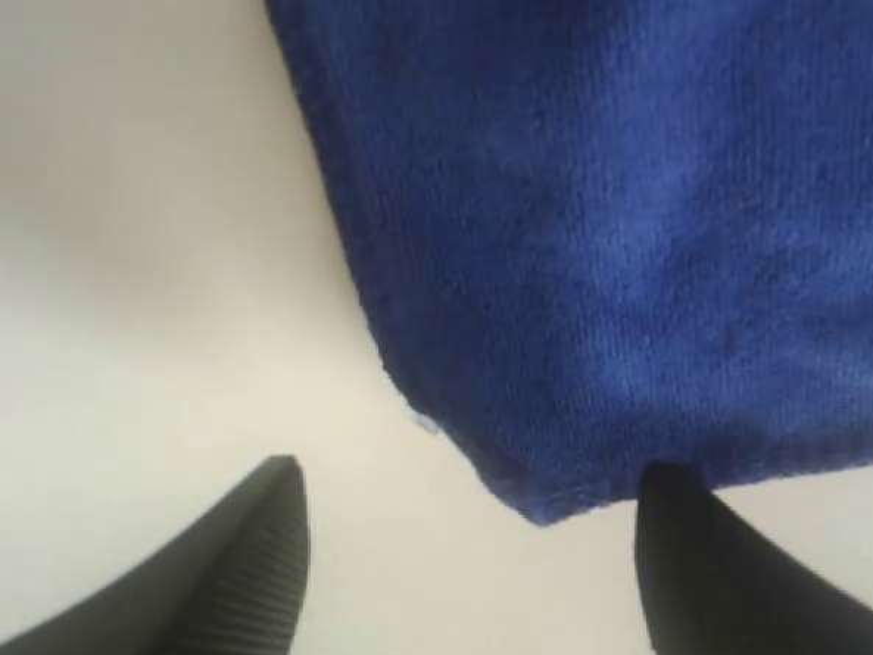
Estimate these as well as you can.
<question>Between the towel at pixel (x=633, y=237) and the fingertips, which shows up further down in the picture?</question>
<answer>The fingertips</answer>
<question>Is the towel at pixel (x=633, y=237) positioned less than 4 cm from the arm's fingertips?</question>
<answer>No</answer>
